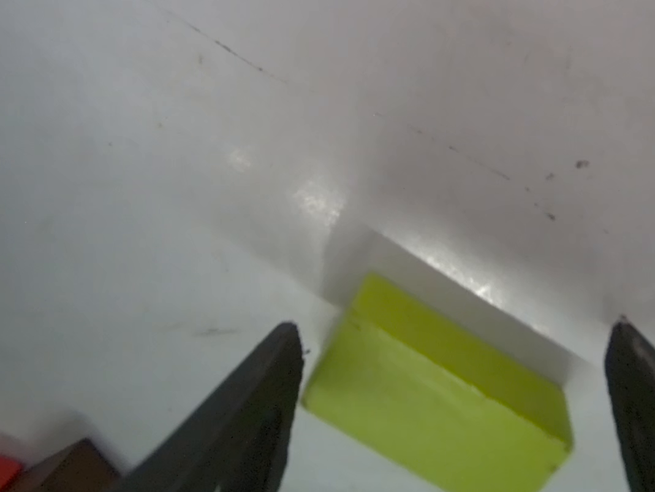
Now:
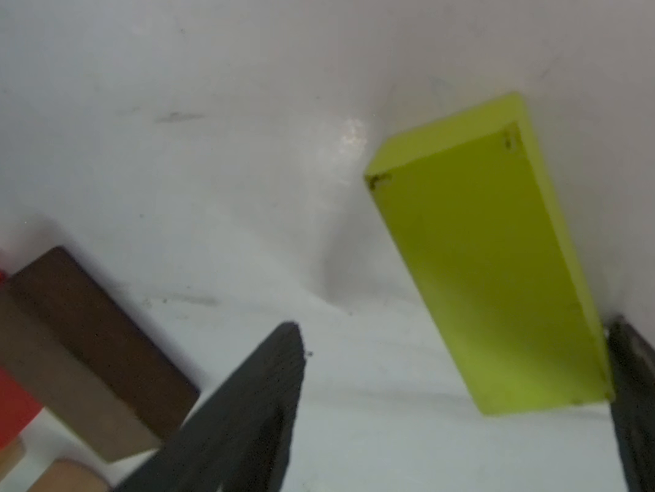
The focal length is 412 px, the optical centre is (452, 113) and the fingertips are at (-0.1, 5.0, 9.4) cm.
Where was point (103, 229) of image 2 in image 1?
[131, 421]
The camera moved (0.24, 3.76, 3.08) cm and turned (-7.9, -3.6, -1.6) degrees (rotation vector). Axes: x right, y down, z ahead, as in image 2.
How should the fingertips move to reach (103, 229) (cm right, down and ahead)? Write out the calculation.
Match in image 1: (131, 421)
Lens distortion: small, but non-square pixels can throw off triangulation
Estimated depth ≈ 11.1 cm
Right of the camera ≈ -9.4 cm
Down from the camera ≈ 2.9 cm
Offset = (right, down, depth) - fingertips = (-9.4, 2.9, 11.1) - (-0.1, 5.0, 9.4) = (-9.3, -2.1, 1.7) cm
Would closing now pinch that exact spot? no
